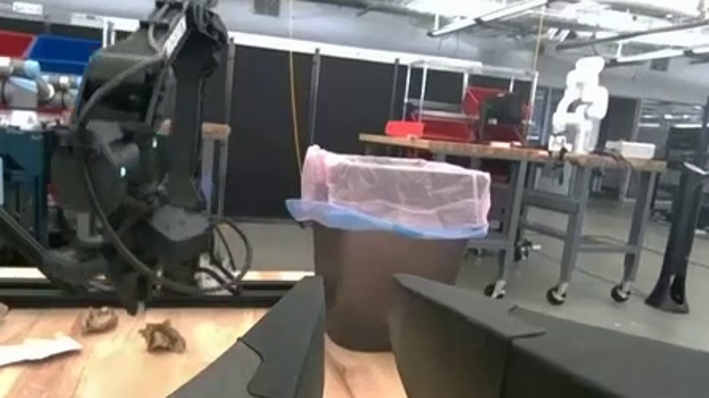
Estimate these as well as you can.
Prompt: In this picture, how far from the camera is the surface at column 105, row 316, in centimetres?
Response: 64.2

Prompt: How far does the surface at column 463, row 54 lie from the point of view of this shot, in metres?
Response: 5.978

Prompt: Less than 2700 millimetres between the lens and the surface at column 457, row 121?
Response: no

